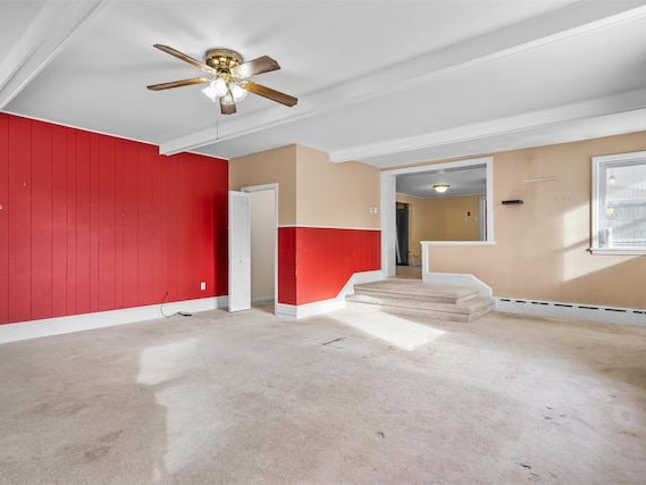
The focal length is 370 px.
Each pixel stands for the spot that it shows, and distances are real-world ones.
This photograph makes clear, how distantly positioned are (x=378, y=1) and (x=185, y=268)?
502 cm

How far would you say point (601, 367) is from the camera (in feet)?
10.9

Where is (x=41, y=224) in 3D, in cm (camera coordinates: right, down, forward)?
(-348, -23, 471)

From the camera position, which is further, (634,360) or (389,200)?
(389,200)

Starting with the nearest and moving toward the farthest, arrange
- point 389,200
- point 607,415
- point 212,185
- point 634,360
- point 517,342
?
point 607,415, point 634,360, point 517,342, point 212,185, point 389,200

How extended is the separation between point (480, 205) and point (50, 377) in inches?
453

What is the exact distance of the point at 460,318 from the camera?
522cm

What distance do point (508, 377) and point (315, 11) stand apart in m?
3.20

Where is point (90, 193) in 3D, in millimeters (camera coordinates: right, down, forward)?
(-3139, -660, 5118)

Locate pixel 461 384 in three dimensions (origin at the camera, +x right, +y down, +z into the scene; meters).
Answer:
(1.12, 1.15, 2.96)

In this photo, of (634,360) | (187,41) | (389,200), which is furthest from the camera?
(389,200)

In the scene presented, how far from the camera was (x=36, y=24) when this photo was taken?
2631 mm

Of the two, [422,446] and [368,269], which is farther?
[368,269]

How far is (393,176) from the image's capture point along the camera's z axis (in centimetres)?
779

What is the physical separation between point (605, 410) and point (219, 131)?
486 cm

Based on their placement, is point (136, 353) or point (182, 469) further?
point (136, 353)

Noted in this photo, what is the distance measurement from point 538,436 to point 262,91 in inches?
126

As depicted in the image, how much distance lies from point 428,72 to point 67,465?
3.55 metres

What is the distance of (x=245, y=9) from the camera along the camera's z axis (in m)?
2.48

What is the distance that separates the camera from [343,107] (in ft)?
13.2

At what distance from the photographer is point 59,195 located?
486 cm

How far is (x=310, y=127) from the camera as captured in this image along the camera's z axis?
195 inches

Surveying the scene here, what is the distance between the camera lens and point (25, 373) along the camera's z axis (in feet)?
11.1
